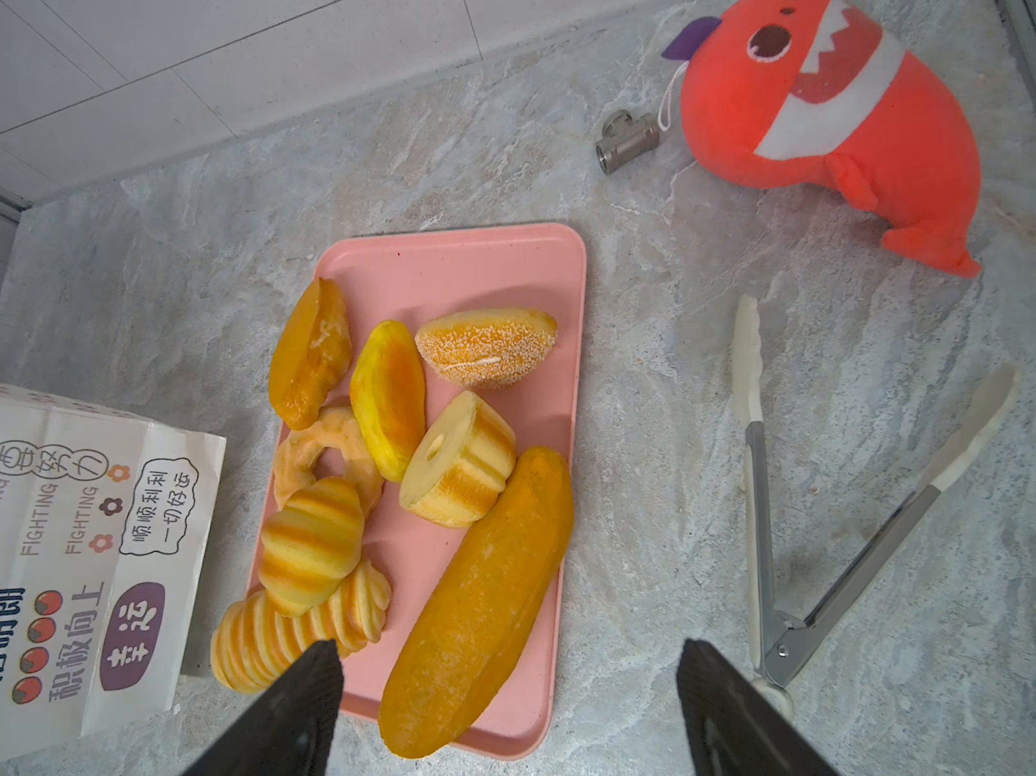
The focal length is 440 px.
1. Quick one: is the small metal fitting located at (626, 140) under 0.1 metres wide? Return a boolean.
True
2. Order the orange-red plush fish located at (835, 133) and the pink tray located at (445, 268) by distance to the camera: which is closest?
The orange-red plush fish.
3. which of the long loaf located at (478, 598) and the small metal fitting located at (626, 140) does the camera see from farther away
The small metal fitting.
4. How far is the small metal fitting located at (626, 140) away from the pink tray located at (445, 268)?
0.183 metres.
